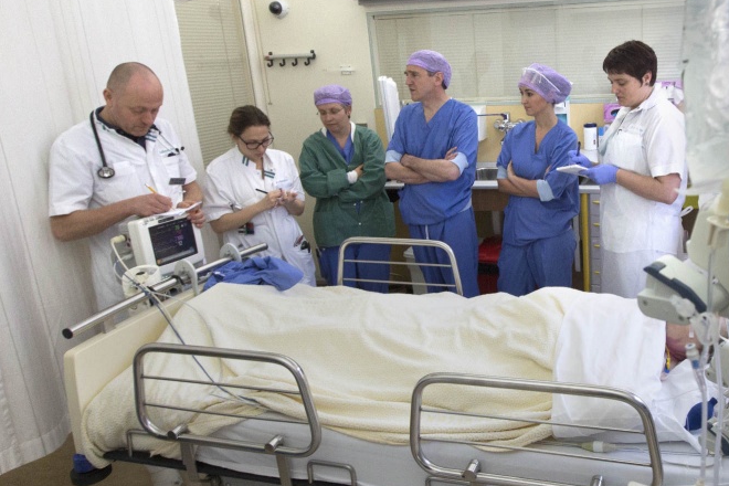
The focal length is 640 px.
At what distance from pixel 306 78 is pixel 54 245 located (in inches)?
97.9

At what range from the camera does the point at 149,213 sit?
2.44m

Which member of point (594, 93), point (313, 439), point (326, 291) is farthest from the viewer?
point (594, 93)

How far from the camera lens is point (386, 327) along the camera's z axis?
2.05 meters

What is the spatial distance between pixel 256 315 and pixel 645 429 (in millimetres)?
1301

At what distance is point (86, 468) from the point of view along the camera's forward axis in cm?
257

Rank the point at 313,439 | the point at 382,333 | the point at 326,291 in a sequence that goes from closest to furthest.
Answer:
the point at 313,439 → the point at 382,333 → the point at 326,291

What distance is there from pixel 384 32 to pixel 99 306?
2.65 meters

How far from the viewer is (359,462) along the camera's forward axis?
1.67 meters

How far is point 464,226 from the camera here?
3227mm

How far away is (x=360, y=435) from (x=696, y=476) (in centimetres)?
78

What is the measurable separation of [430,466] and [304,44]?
3586 millimetres

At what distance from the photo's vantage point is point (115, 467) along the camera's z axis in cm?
283

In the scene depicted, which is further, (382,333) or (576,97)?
(576,97)

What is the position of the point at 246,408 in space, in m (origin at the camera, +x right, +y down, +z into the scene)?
(-0.32, 0.45, 1.77)

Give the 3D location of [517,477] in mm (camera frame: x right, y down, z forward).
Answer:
(359, 550, 1504)

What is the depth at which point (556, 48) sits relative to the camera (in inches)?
158

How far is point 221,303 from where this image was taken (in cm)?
223

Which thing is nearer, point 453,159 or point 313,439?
point 313,439

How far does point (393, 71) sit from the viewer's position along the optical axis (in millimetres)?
4362

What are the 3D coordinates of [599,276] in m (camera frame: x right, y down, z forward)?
(1.29, 0.18, 3.47)

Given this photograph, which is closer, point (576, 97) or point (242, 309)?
point (242, 309)

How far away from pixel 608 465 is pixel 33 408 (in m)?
2.05
